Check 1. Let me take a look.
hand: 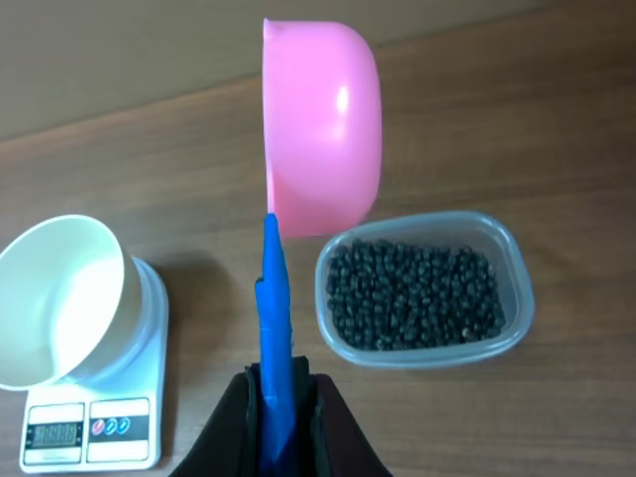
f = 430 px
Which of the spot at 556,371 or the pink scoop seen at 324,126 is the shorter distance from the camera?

The pink scoop seen at 324,126.

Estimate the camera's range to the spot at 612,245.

Roughly 16 inches.

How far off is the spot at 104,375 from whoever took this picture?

Roughly 16 inches.

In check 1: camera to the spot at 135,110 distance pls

Roughly 24 inches.

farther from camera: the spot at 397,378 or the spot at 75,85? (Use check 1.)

The spot at 75,85.

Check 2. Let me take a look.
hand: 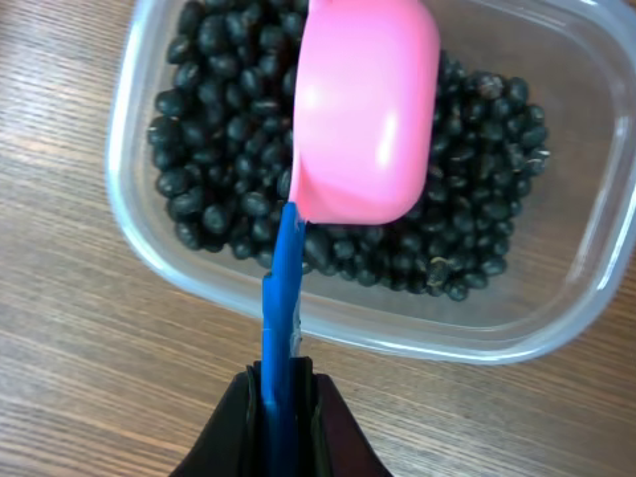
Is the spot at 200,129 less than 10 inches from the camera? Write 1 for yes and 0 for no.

1

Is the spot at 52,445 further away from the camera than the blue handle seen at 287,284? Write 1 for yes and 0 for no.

1

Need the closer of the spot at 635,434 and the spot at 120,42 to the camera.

The spot at 120,42.

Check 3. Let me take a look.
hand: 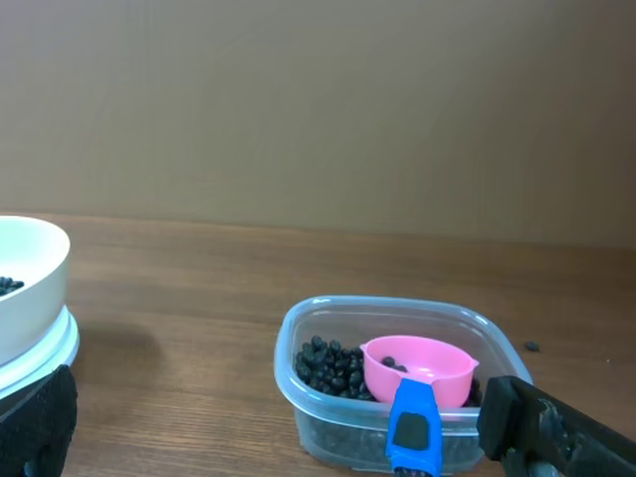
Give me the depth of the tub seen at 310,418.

Roughly 11 inches.

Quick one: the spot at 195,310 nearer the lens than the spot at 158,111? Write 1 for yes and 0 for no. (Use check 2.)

0

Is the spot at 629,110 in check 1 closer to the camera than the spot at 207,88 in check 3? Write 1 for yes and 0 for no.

1

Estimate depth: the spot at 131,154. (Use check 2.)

Roughly 5 inches.

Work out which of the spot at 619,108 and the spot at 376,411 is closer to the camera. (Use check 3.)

The spot at 376,411.

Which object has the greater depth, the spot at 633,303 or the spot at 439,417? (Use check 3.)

The spot at 633,303.

